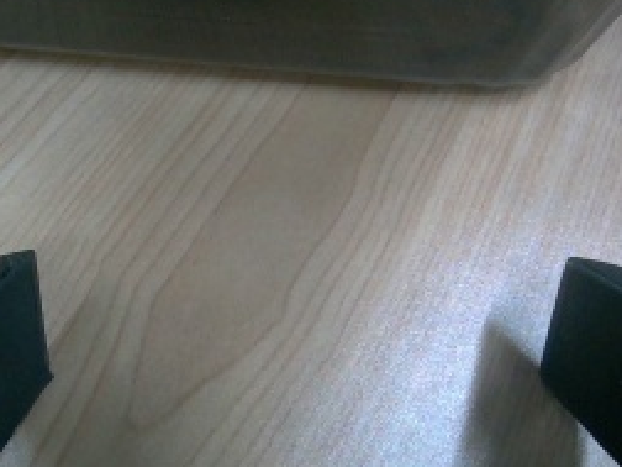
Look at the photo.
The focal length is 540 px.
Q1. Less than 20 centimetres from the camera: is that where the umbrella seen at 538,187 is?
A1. umbrella not visible

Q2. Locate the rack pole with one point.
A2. not in this picture

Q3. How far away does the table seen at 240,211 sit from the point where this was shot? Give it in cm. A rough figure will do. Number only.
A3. 11

